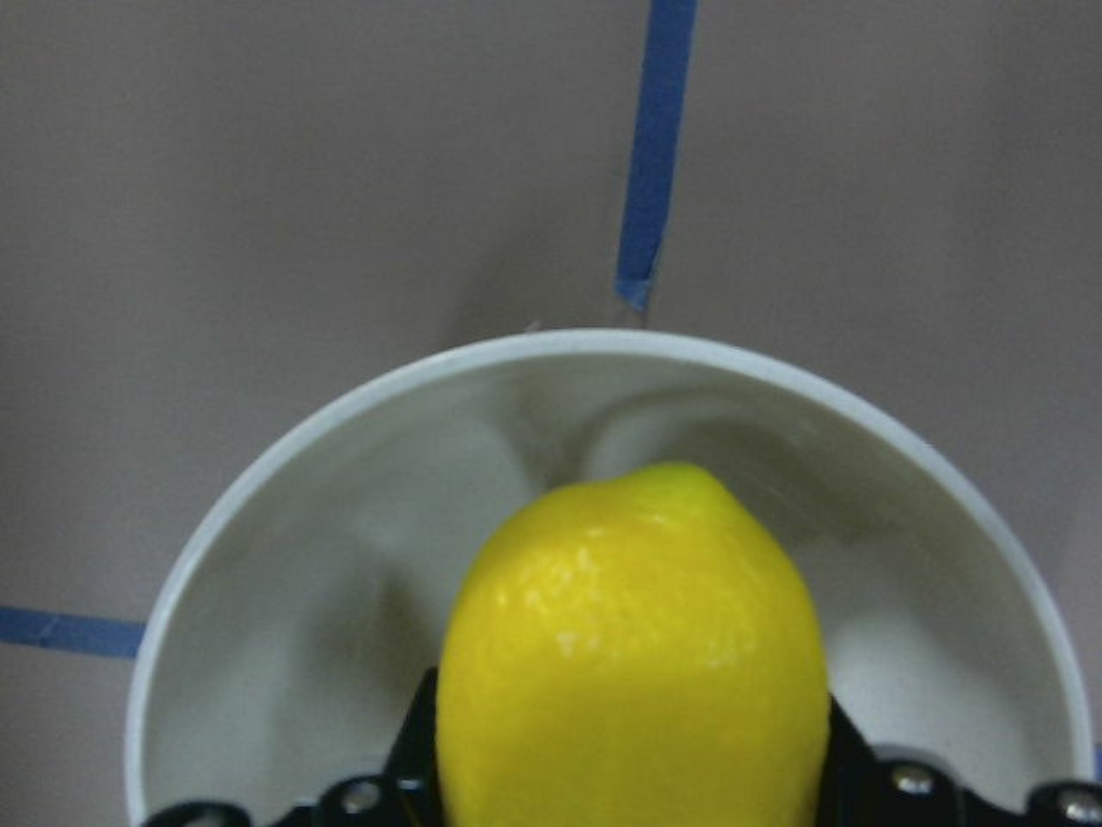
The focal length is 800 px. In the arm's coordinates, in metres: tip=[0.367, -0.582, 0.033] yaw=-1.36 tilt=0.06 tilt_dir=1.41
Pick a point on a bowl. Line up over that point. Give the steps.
Bowl: pixel (303, 603)
Where the gripper would land: (611, 635)
Error right in the picture: about -0.062 m
Error up in the picture: about 0.021 m
Picture right, in the arm's axes = (cos(yaw), sin(yaw)) = (cos(-1.36), sin(-1.36)) = (0.209, -0.978)
Picture up, in the arm's axes = (-sin(yaw), cos(yaw)) = (0.978, 0.209)
Move = error right * picture right + error up * picture up = -0.062 * (0.209, -0.978) + 0.021 * (0.978, 0.209) = (0.008, 0.065) m
Goal = tip + move = (0.367, -0.582) + (0.008, 0.065) = (0.375, -0.517) m
Distance to move = sqrt(0.008^2 + 0.065^2) = 0.065 m
Already lined up (within 0.02 m)? 0.065 >= 0.02, so no
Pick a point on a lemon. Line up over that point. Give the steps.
Lemon: pixel (632, 664)
Where the gripper would land: (611, 635)
Error right in the picture: about 0.003 m
Error up in the picture: about 0.027 m, ignoring height (the point only appears below the landing spot because of the viewpoint)
Picture right, in the arm's axes = (cos(yaw), sin(yaw)) = (cos(-1.36), sin(-1.36)) = (0.209, -0.978)
Picture up, in the arm's axes = (-sin(yaw), cos(yaw)) = (0.978, 0.209)
Move = error right * picture right + error up * picture up = 0.003 * (0.209, -0.978) + 0.027 * (0.978, 0.209) = (0.027, 0.003) m
Goal = tip + move = (0.367, -0.582) + (0.027, 0.003) = (0.394, -0.579) m
Distance to move = sqrt(0.027^2 + 0.003^2) = 0.027 m
Already lined up (within 0.02 m)? 0.027 >= 0.02, so no
